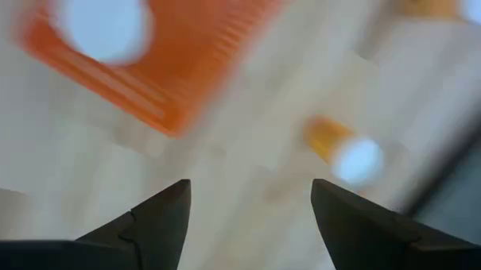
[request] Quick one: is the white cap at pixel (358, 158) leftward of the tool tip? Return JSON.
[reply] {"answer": false}
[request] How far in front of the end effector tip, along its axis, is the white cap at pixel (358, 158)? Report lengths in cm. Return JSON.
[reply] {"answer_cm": 11.1}
